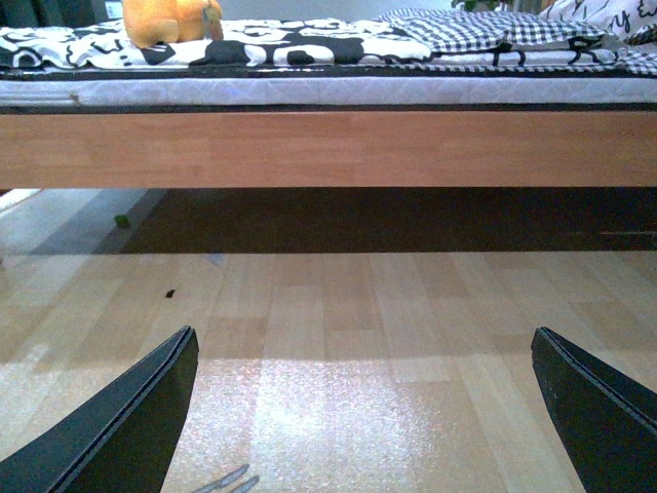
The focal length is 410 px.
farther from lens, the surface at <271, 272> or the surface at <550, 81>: The surface at <271, 272>.
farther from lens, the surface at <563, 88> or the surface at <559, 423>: The surface at <563, 88>.
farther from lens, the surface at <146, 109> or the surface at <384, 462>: The surface at <146, 109>.
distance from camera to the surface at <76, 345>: 0.862 metres.
